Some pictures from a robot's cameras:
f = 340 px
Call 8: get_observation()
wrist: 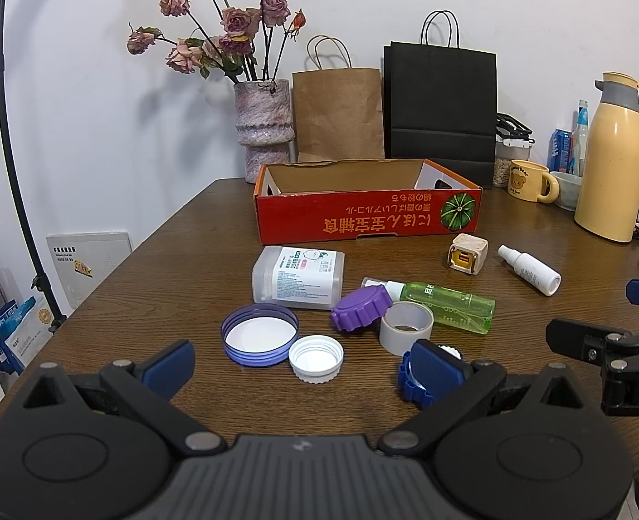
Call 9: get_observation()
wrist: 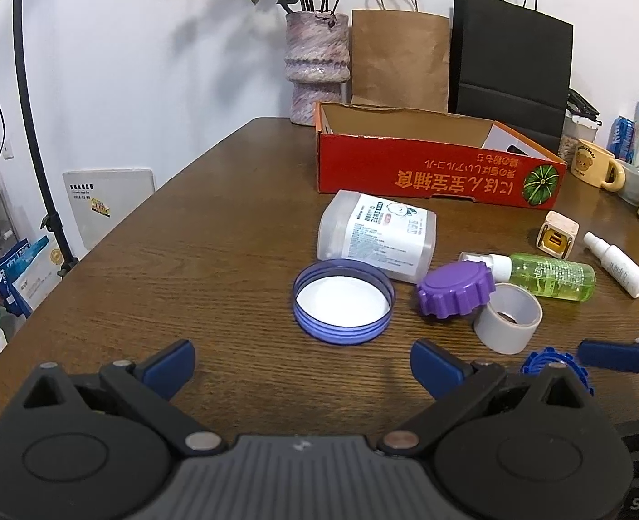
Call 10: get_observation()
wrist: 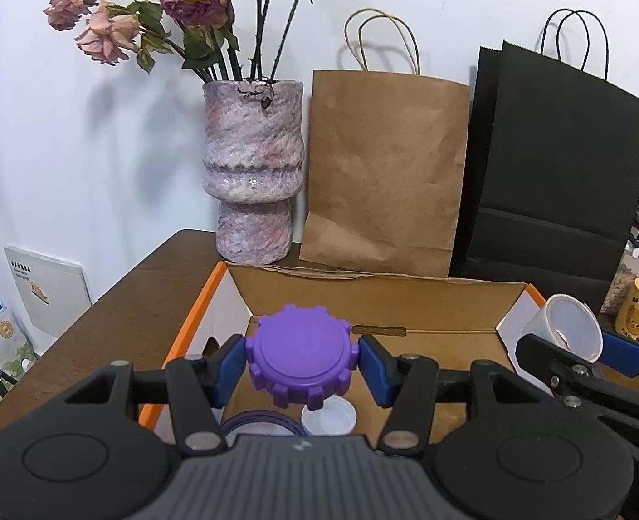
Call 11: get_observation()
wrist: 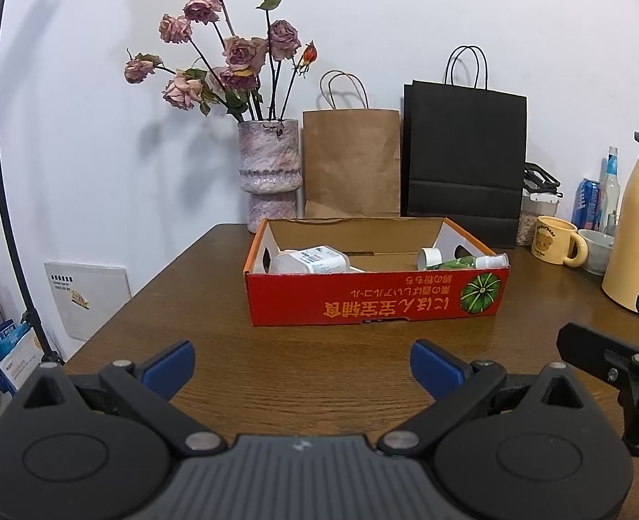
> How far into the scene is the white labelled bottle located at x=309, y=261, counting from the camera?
42.7cm
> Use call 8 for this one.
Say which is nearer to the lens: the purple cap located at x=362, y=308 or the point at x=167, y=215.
the purple cap located at x=362, y=308
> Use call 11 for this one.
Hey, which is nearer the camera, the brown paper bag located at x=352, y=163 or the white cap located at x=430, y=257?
the white cap
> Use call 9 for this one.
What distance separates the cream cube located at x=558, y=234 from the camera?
28.1cm
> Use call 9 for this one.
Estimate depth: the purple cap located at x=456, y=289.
19.6cm
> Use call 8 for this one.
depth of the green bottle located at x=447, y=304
28.4cm
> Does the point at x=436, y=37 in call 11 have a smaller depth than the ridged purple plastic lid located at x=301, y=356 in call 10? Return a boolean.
false
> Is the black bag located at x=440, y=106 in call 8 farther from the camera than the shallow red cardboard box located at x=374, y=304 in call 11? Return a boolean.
true
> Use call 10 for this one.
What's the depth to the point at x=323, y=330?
15.3cm
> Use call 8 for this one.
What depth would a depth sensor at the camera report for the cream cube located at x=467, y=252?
37.4cm
